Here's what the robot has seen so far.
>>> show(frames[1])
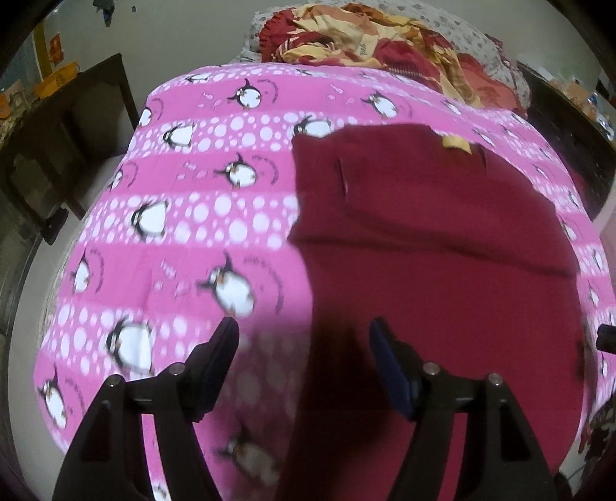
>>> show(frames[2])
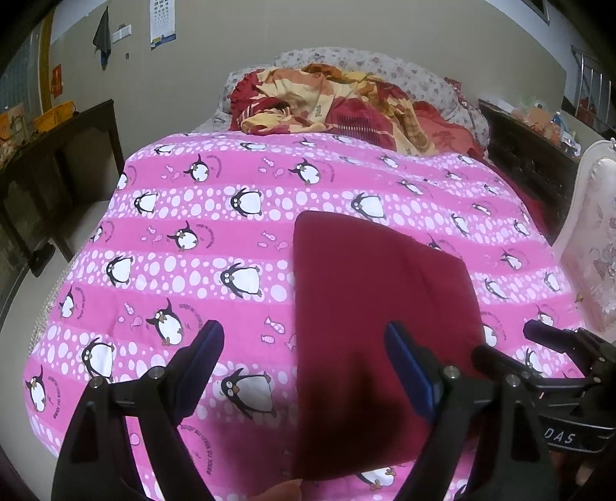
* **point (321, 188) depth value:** 37.7 centimeters
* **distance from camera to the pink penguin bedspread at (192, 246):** 31.3 centimeters
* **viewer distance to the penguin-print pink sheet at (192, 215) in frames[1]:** 22.3 centimeters
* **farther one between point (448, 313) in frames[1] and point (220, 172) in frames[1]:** Point (220, 172) in frames[1]
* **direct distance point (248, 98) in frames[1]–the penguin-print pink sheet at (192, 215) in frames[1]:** 19.7 centimeters
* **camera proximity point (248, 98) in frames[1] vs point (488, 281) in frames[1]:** Point (488, 281) in frames[1]
